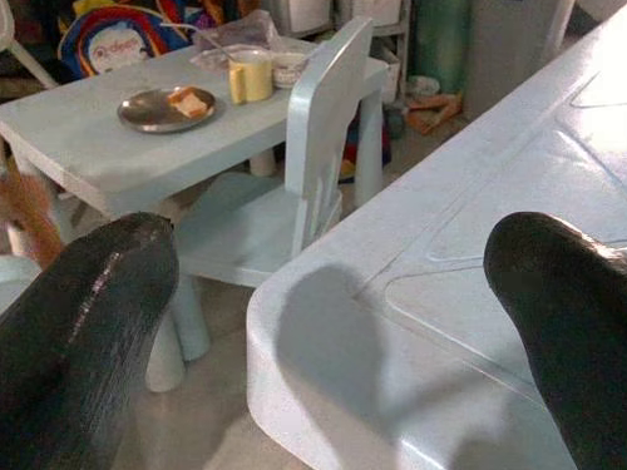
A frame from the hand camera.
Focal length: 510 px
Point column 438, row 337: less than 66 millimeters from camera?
no
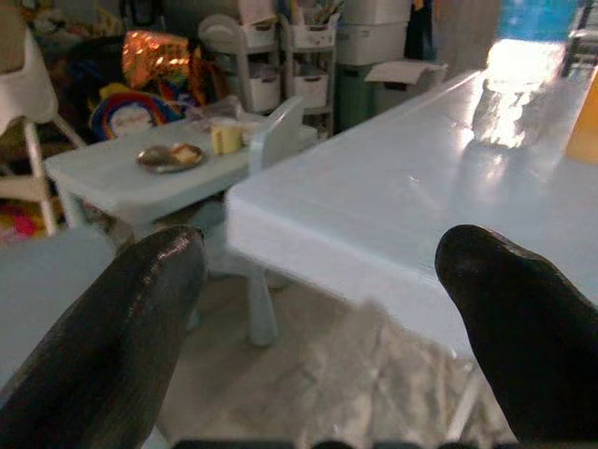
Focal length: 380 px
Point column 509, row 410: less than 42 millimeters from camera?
no
